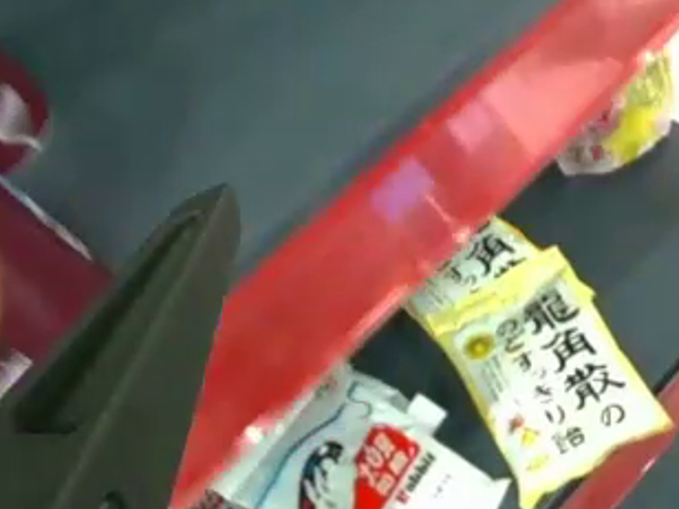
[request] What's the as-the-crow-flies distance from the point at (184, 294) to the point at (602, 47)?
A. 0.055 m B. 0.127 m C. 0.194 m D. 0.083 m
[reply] C
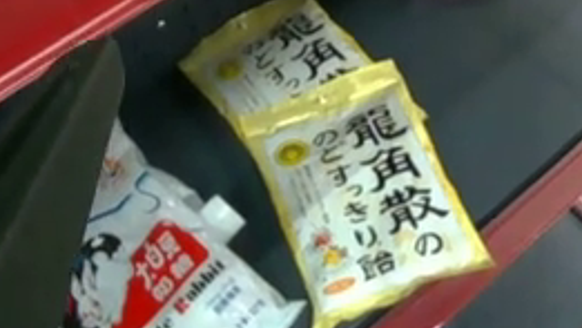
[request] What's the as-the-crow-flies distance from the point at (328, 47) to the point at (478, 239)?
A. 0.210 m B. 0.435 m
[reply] A
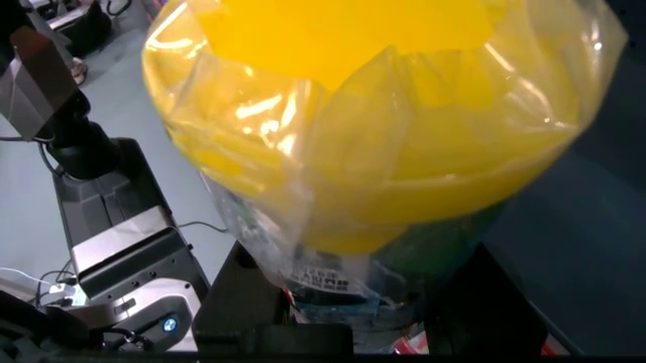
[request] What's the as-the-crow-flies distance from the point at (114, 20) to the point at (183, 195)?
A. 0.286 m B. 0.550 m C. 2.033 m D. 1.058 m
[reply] C
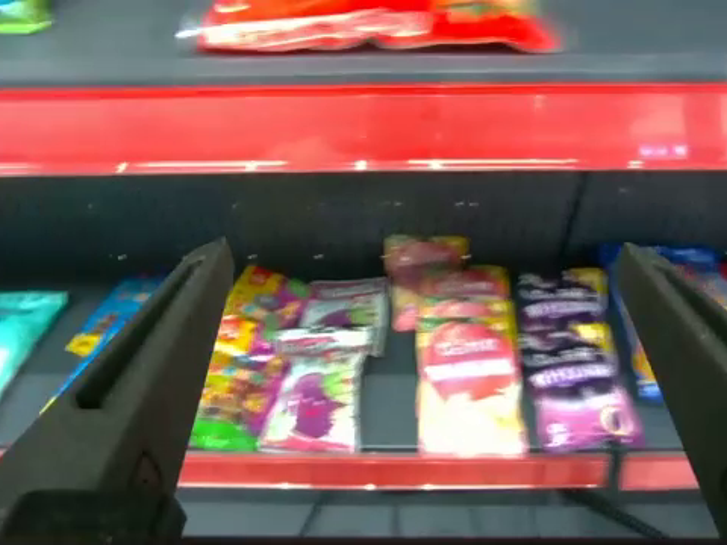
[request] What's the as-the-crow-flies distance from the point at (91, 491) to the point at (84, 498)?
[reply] 0.001 m
